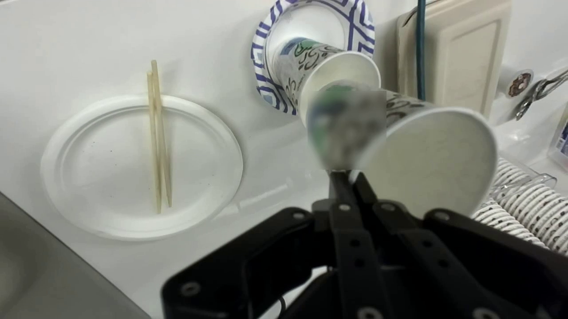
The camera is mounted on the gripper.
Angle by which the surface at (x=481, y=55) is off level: 2 deg
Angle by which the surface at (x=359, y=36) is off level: 63 deg
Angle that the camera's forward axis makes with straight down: 42 deg
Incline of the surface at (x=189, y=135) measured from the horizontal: 2 deg
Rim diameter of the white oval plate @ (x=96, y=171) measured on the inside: 20.7 cm
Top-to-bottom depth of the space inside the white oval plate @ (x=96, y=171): 1.4 cm
